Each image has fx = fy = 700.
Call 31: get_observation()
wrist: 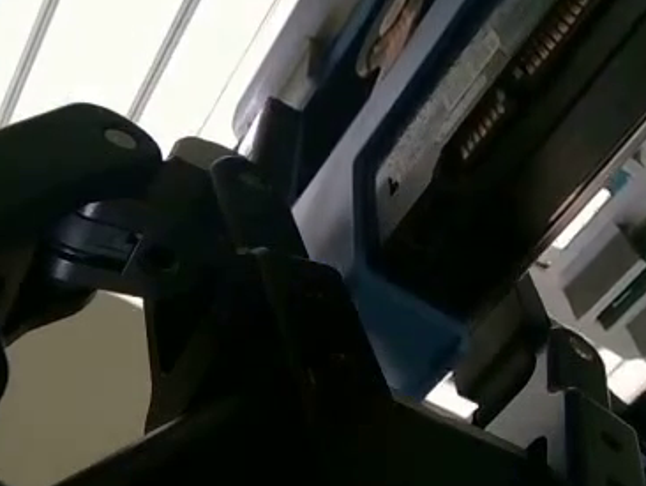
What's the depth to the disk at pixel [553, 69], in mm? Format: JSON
{"estimate_mm": 87}
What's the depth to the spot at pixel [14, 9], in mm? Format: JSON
{"estimate_mm": 238}
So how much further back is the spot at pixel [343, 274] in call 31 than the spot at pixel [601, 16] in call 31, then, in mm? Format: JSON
{"estimate_mm": 23}
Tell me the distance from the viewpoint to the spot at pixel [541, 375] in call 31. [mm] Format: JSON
{"estimate_mm": 115}
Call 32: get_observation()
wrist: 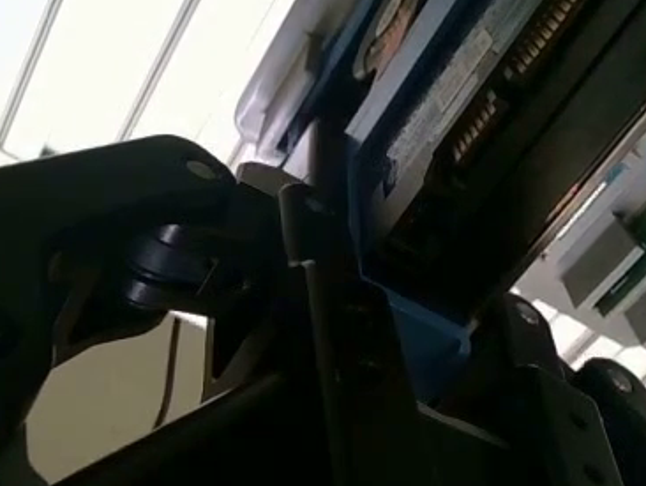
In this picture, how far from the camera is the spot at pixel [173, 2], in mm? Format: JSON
{"estimate_mm": 240}
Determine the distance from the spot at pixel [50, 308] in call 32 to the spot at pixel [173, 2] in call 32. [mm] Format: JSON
{"estimate_mm": 186}
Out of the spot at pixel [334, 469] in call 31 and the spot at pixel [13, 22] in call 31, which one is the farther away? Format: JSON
{"estimate": "spot at pixel [13, 22] in call 31"}
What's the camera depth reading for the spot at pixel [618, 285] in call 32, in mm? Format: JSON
{"estimate_mm": 259}
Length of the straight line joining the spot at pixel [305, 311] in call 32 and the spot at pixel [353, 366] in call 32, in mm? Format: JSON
{"estimate_mm": 11}
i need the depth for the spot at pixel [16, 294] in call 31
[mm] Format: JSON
{"estimate_mm": 91}
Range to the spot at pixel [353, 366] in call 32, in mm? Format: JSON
{"estimate_mm": 84}
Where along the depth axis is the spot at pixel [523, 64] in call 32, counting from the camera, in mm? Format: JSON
{"estimate_mm": 106}
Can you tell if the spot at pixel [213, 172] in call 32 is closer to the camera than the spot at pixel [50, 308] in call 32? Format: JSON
{"estimate": false}
